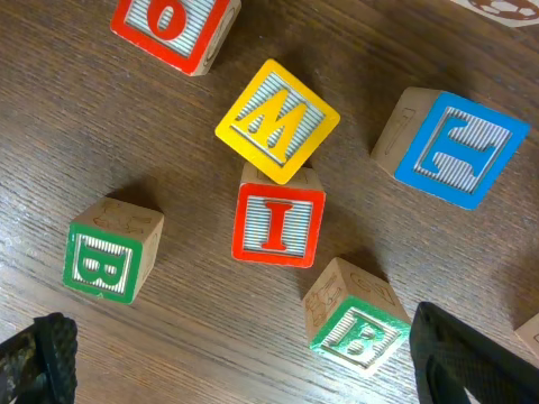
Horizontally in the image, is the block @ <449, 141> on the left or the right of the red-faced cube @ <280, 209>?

Right.

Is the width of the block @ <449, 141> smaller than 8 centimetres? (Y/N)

Y.

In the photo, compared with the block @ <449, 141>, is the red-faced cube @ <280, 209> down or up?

Down.

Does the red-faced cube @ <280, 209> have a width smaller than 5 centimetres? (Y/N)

Y.

